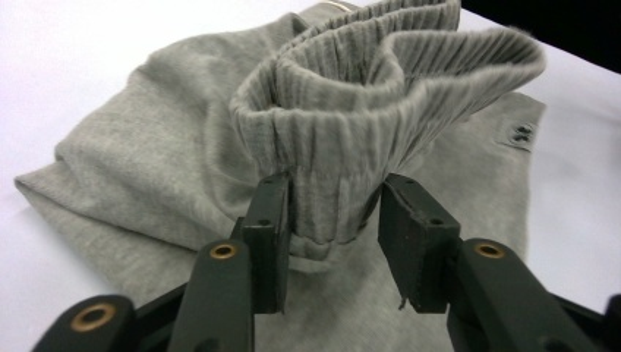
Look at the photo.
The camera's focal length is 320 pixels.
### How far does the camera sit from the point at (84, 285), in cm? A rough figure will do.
12 centimetres.

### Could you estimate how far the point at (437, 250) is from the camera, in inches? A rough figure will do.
3 inches.

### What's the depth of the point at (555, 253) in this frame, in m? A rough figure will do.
0.17 metres.

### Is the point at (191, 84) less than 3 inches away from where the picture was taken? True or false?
False.

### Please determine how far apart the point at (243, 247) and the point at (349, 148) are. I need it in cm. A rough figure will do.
4 centimetres.

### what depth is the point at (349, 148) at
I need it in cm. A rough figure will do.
9 centimetres.

